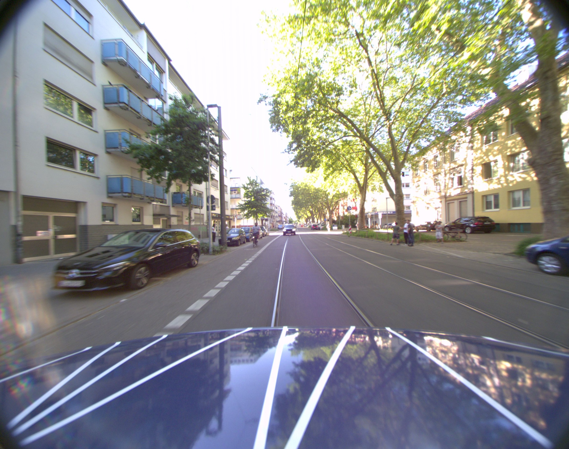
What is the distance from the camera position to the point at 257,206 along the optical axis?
3350 centimetres

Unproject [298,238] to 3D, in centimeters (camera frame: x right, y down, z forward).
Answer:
(151, 135, 2350)

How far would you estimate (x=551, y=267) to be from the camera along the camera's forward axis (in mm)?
5573

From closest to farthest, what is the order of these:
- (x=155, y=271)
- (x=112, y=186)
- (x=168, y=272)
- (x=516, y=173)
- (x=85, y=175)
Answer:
(x=155, y=271) < (x=168, y=272) < (x=85, y=175) < (x=112, y=186) < (x=516, y=173)

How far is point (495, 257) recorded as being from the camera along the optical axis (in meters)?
8.68

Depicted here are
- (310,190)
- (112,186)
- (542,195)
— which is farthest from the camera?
(310,190)

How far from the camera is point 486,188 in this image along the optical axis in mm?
21222

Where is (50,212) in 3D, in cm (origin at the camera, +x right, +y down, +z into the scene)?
(-1156, -67, 984)

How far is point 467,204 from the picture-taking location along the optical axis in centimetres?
2407

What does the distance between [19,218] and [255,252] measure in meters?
10.4

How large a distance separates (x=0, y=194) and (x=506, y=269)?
62.3 feet

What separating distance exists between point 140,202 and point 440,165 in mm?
35888

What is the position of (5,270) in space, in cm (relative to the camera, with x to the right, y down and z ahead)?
(-1068, 168, 762)

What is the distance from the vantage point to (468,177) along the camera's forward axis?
23.4 metres

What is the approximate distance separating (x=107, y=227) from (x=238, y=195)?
41160mm

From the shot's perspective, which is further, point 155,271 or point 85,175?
point 85,175

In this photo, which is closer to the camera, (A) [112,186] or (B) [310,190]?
(A) [112,186]

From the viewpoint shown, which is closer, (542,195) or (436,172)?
(542,195)

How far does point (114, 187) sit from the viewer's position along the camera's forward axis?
1223 centimetres

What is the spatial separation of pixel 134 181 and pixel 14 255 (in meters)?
6.32

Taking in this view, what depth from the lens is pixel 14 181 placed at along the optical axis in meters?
8.23

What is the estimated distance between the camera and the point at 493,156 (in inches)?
801

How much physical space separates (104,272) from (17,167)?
877 centimetres
